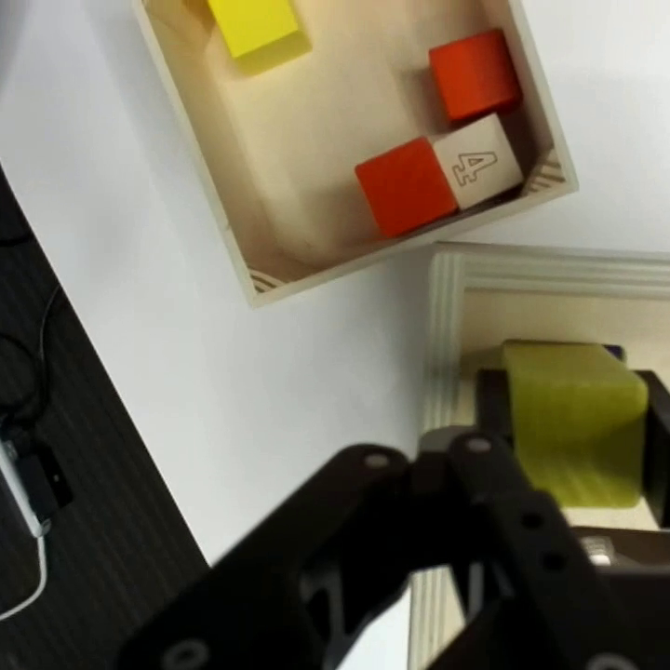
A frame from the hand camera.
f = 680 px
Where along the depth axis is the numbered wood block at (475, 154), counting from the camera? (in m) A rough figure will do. Roughly 0.27 m.
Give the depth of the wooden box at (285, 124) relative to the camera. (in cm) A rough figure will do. Roughly 30 cm.
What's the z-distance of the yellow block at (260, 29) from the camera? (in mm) Roughly 267 mm.
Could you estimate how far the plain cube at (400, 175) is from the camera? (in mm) Roughly 248 mm.
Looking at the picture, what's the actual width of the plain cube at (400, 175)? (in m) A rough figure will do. Roughly 0.03 m.
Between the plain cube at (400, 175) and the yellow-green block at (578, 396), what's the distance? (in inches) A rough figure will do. Roughly 5 in.
